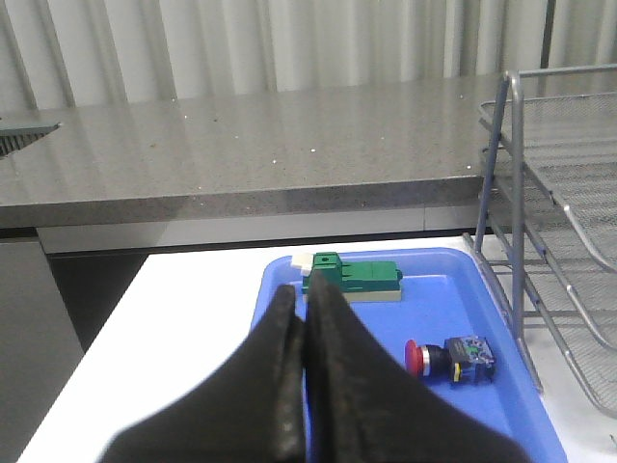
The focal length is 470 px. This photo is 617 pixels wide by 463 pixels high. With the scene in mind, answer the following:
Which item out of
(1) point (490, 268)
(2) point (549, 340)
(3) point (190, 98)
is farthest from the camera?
(3) point (190, 98)

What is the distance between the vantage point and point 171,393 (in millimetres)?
479

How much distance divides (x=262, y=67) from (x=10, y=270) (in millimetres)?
772

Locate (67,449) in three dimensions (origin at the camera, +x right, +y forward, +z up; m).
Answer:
(-0.219, 0.432, -0.217)

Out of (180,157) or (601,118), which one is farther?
(180,157)

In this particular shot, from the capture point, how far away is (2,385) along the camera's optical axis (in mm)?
847

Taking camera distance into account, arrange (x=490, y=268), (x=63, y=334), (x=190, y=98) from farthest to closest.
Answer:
(x=190, y=98), (x=63, y=334), (x=490, y=268)

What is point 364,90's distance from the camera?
1.182 m

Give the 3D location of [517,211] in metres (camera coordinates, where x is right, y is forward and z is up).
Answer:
(0.193, 0.441, -0.002)

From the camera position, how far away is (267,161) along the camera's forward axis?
0.783m

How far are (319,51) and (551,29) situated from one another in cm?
57.2

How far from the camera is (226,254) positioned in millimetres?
712

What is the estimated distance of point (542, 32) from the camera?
1156mm

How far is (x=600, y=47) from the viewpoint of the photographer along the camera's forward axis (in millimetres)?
1163

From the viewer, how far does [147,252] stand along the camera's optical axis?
0.740 m

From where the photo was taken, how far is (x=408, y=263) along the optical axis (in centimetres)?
60.7

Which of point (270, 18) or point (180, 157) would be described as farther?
point (270, 18)

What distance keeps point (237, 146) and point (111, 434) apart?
1.778ft

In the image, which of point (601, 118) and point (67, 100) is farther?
point (67, 100)

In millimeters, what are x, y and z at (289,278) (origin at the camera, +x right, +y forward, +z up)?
(-26, 615, -89)

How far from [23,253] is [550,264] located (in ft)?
2.395

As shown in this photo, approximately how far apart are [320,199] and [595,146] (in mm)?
343

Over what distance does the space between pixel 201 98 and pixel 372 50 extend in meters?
0.467
